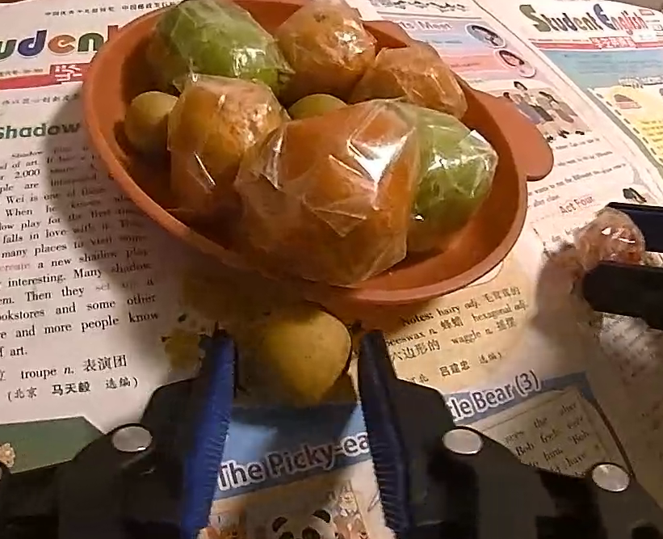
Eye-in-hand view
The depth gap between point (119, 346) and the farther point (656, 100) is 18 centimeters.
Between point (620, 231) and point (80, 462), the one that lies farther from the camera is point (620, 231).
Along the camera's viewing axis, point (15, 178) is 14 centimeters out.
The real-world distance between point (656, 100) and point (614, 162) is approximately 14 centimeters.
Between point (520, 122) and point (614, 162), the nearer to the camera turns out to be point (520, 122).
